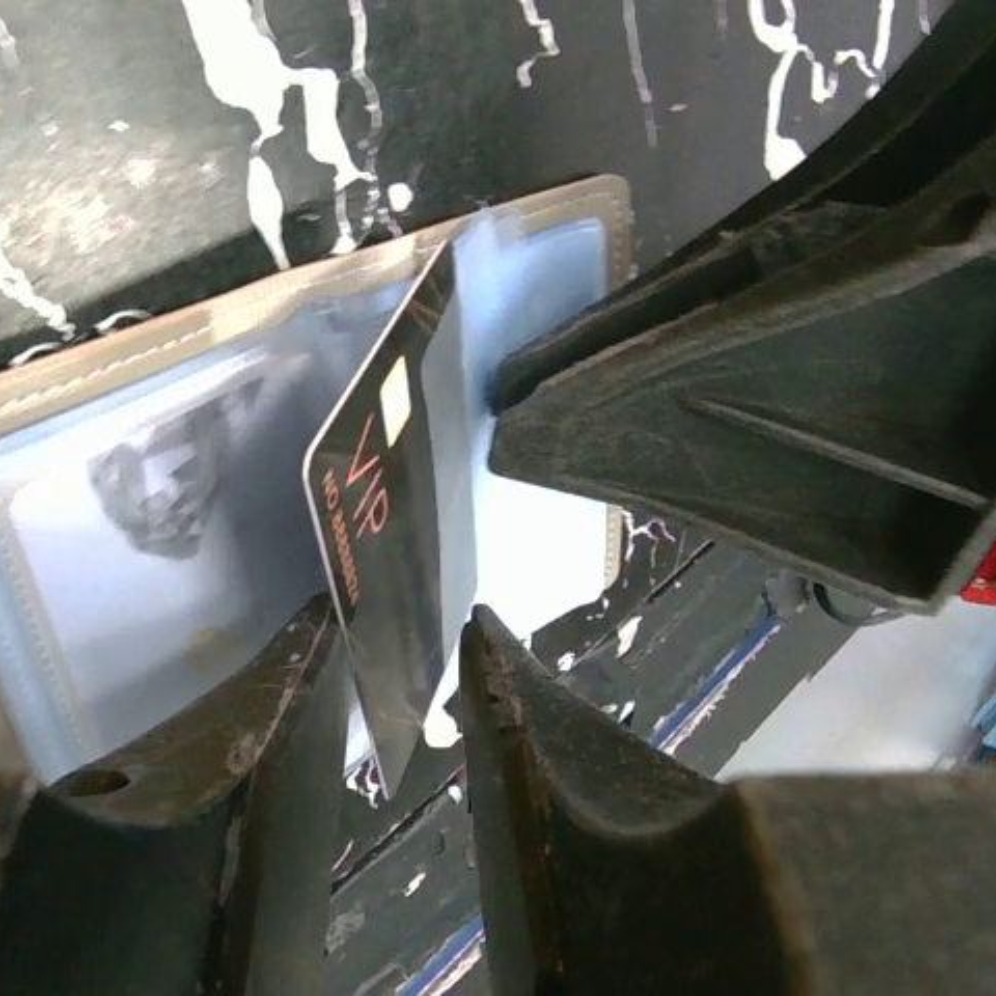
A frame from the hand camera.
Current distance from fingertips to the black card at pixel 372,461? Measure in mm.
31
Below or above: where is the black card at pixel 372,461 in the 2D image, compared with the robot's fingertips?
above
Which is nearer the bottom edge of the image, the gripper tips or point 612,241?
the gripper tips
